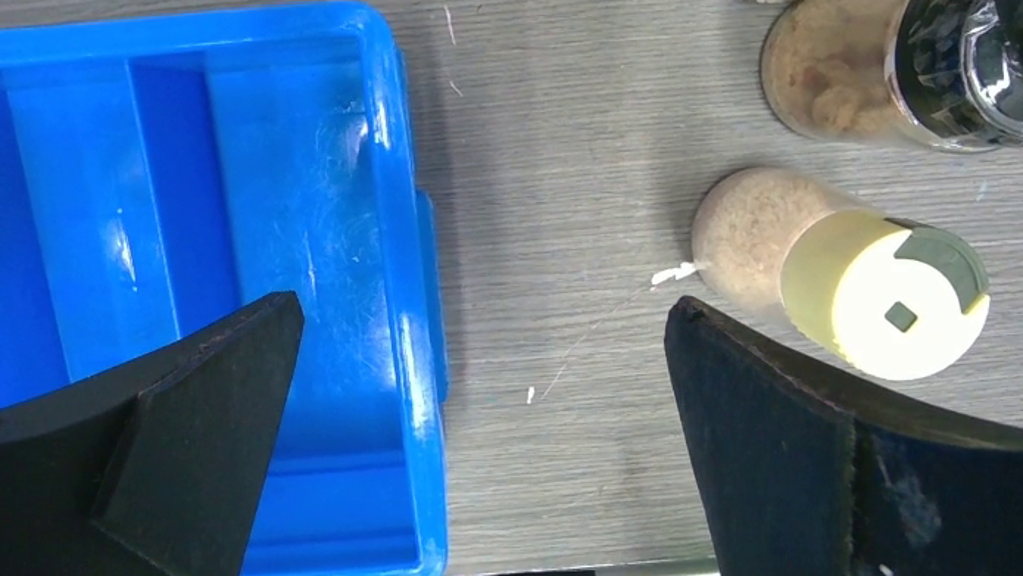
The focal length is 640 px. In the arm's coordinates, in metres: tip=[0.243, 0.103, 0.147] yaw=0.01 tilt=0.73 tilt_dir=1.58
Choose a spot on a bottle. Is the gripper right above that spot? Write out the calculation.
Bottle: pixel (867, 277)
Spot straight below the gripper: (481, 228)
Error right in the picture ≈ 0.111 m
Error up in the picture ≈ 0.001 m
Picture right, in the arm's axes = (cos(yaw), sin(yaw)) = (cos(0.01), sin(0.01)) = (1.000, 0.010)
Picture up, in the arm's axes = (-sin(yaw), cos(yaw)) = (-0.010, 1.000)
Move = error right * picture right + error up * picture up = 0.111 * (1.000, 0.010) + 0.001 * (-0.010, 1.000) = (0.111, 0.002) m
New position = tip + move = (0.243, 0.103) + (0.111, 0.002) = (0.354, 0.105) m
Distance to move = sqrt(0.111^2 + 0.002^2) = 0.111 m
Lined up (within 0.02 m)? 0.111 >= 0.02, so no
